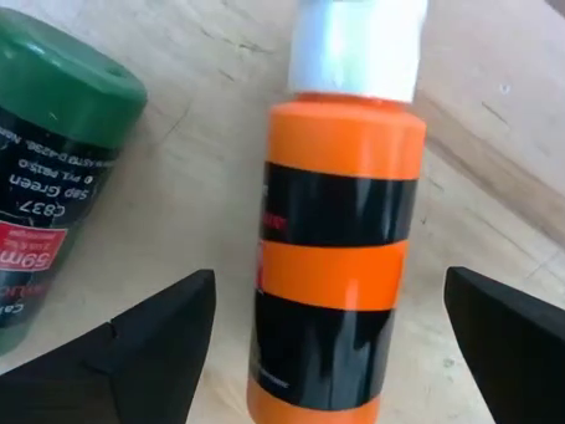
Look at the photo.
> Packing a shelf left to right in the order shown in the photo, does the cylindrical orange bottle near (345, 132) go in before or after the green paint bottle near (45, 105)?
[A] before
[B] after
[B] after
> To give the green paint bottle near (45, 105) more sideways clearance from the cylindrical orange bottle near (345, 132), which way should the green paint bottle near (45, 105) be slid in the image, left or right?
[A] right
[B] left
[B] left
